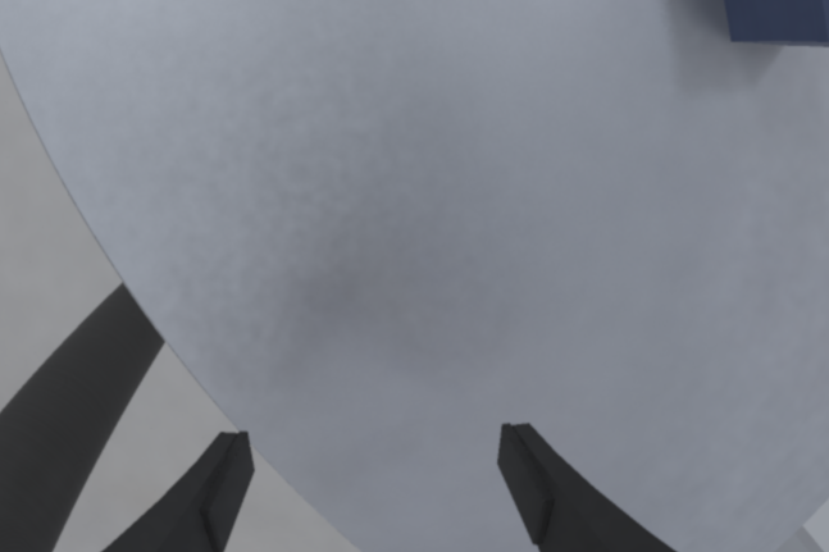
How far off are the gripper fingertips from the cube? Round it. Answer: 15 cm away.
Is the spot at pixel (492, 534) on the left or right of the gripper as seen in the photo? Answer: Hmm, right.
Is the spot at pixel (482, 350) located on the left relative to the gripper in this image? (Y/N) Answer: N
Say whether the arm needs to shift left or right to align with the spot at pixel (592, 14). Answer: For the spot at pixel (592, 14), it's right.
Tell me how much farther the gripper must advance to line up with the spot at pixel (492, 534). Round it. Answer: Around 4 cm forward.
What's the z-distance of the spot at pixel (592, 14) from the camera? Round it. Answer: Roughly 8 cm.
Quick check: fingertips to the spot at pixel (482, 350), along the approach axis, how far? Round it. Answer: That'd be 2 cm.
